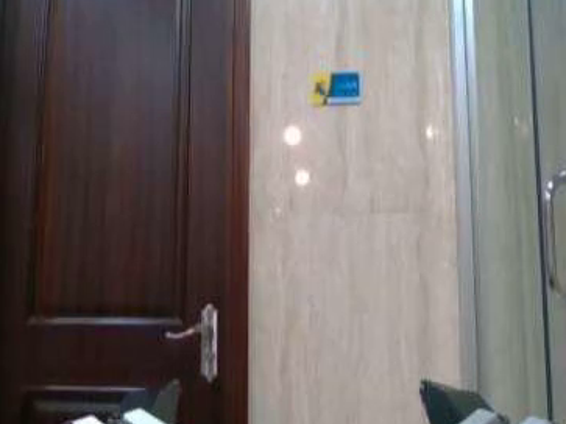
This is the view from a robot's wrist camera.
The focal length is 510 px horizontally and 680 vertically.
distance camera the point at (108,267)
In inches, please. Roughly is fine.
I'd estimate 56in.
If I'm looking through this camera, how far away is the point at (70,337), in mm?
Looks like 1389mm.
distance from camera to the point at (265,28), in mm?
It's 1374mm away.
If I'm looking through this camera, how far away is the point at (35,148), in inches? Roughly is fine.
I'd say 58in.
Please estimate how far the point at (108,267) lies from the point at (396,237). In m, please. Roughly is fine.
About 0.79m, straight-line.
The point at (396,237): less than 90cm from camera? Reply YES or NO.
NO
